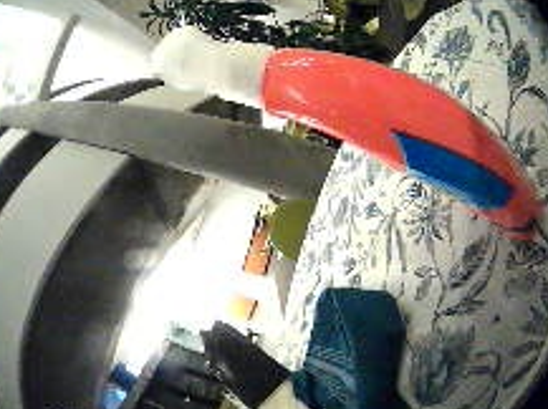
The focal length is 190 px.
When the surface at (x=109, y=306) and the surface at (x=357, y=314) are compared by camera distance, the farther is the surface at (x=109, y=306).
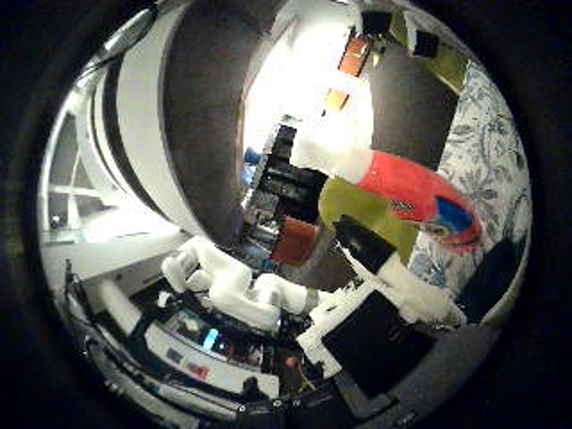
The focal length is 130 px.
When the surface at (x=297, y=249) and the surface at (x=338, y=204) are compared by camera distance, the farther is the surface at (x=297, y=249).
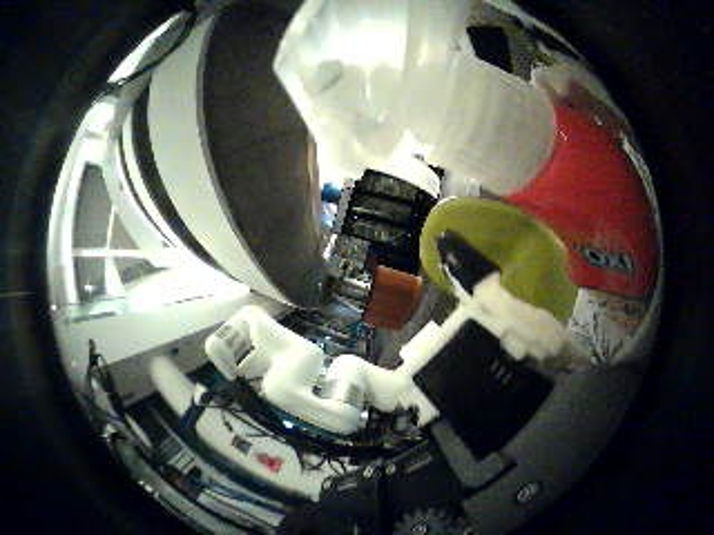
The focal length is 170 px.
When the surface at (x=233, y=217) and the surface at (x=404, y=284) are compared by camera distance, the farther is the surface at (x=404, y=284).
